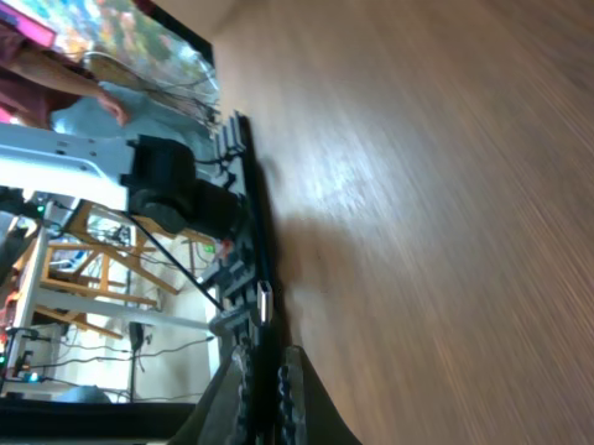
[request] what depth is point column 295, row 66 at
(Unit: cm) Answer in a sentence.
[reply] In camera coordinates, point column 295, row 66 has a depth of 57.4 cm.
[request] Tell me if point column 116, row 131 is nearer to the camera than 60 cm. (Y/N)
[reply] N
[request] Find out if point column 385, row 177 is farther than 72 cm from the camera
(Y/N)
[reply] N
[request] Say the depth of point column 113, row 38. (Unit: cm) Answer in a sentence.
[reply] Point column 113, row 38 lies at roughly 239.5 cm from the camera.
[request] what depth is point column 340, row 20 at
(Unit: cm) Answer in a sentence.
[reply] The depth of point column 340, row 20 is 52.8 cm.
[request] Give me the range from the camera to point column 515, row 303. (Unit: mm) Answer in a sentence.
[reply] Measured from the camera, point column 515, row 303 is 273 mm away.
